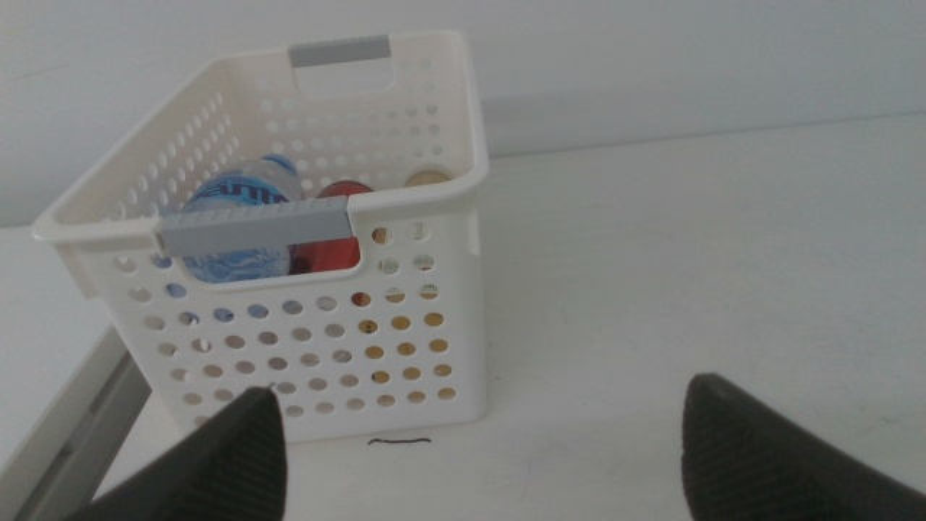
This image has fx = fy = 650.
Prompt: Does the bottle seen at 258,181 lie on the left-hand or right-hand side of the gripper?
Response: Left for the bottle seen at 258,181.

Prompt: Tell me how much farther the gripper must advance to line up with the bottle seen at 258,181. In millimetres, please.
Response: It's 259 millimetres.

